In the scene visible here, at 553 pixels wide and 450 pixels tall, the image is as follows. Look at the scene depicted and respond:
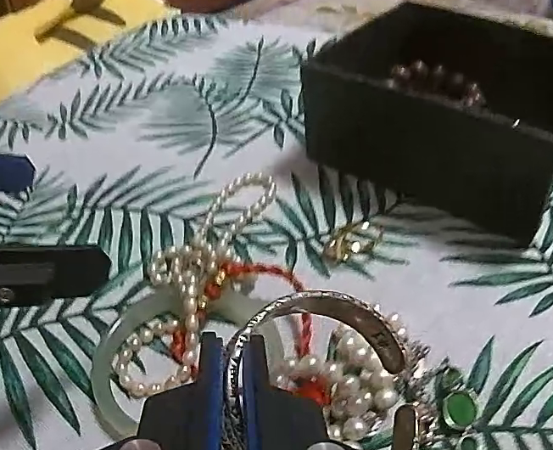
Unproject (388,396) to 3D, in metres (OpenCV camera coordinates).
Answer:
(0.037, 0.056, 0.161)

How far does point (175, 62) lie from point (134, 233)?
202 mm

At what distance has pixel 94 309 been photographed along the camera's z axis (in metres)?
0.21

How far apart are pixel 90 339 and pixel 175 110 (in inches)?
7.15

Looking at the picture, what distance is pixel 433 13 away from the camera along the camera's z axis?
1.001 ft

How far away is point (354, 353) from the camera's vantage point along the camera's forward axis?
0.17m

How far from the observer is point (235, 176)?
0.28 meters

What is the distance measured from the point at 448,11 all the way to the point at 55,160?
0.26m

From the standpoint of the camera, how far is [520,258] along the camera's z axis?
216mm

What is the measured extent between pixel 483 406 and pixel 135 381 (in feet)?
0.41

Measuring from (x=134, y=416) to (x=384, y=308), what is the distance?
0.10 m

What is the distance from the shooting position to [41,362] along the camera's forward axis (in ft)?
0.62

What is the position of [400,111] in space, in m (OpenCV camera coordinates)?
(0.055, -0.050, 0.223)

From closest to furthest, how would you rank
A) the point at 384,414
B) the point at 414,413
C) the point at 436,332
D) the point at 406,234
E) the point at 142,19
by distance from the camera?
1. the point at 414,413
2. the point at 384,414
3. the point at 436,332
4. the point at 406,234
5. the point at 142,19

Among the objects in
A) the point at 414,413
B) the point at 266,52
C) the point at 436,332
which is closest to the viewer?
the point at 414,413

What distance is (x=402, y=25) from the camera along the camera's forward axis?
1.030ft

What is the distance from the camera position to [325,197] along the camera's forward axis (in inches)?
10.12

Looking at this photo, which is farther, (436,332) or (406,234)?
(406,234)

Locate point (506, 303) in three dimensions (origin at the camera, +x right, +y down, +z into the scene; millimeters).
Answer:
(95, 32, 199)

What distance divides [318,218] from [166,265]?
7.3 cm

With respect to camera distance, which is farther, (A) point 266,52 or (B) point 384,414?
(A) point 266,52

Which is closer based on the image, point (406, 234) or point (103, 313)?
point (103, 313)

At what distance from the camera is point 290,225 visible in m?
0.24
